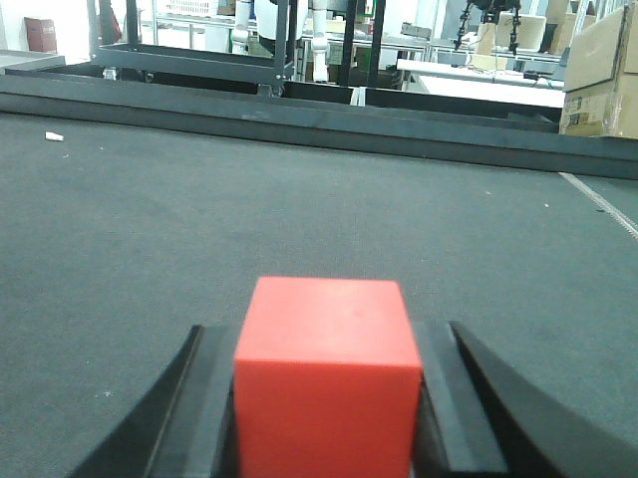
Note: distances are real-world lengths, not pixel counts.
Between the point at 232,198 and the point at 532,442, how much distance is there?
0.707 m

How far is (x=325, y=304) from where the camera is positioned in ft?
0.346

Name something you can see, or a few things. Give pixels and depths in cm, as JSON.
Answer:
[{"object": "magnetic block", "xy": [326, 373], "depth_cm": 8.8}]

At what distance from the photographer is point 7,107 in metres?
1.039

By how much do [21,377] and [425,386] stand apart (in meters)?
0.386

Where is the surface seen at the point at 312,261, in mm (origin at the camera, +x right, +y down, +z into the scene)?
(-7, 47, 601)

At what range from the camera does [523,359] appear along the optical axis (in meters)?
0.464

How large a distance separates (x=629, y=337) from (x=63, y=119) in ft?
3.473

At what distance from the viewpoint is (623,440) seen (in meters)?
0.386

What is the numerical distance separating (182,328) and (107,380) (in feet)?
0.277

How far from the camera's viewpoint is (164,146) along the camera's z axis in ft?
3.095

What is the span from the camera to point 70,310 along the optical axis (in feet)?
1.549

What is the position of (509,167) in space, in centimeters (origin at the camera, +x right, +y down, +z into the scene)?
(40.3, -11.7, 104.1)

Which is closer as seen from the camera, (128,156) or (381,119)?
(128,156)

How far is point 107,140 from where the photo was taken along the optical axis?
939 millimetres

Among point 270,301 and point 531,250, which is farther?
point 531,250

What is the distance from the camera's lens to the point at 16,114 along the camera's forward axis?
3.430ft

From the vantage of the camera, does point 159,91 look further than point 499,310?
Yes
